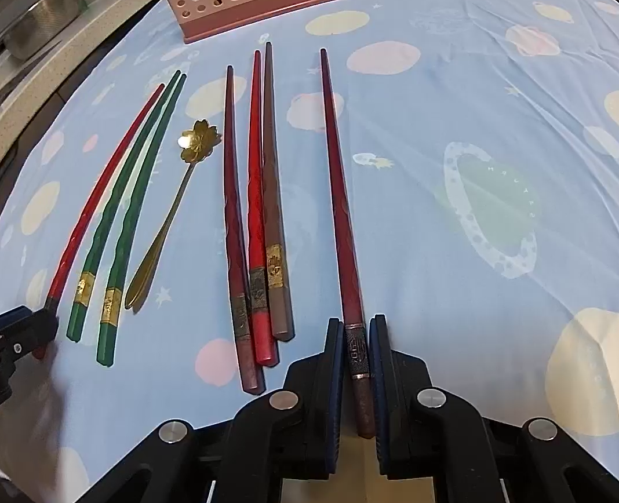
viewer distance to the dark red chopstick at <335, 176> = 164 mm
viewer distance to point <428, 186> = 148 mm
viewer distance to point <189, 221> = 179 mm
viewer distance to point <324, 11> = 274 mm
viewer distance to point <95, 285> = 177 mm
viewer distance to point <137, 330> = 154 mm
